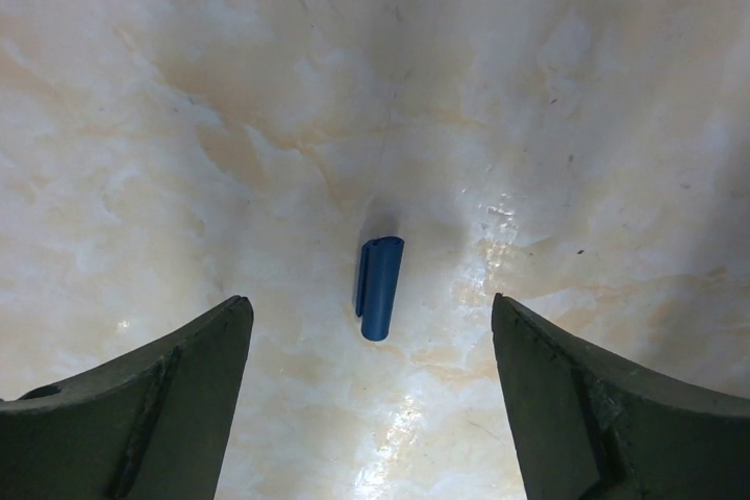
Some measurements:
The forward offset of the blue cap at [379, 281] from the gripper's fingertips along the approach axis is 1.6 cm.
